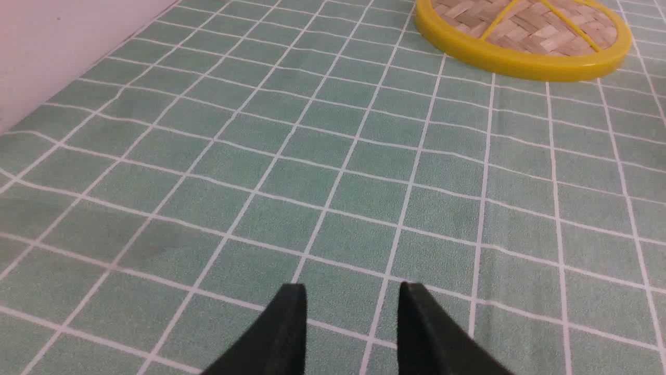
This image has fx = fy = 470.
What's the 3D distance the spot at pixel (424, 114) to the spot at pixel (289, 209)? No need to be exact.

I'd say 16 cm.

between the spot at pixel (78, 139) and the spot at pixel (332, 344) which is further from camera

The spot at pixel (78, 139) is deeper.

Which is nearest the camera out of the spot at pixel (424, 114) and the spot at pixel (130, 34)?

The spot at pixel (424, 114), I think.

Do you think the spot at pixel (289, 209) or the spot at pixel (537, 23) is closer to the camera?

The closer one is the spot at pixel (289, 209).

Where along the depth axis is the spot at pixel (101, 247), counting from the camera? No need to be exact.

Roughly 27 cm from the viewpoint.

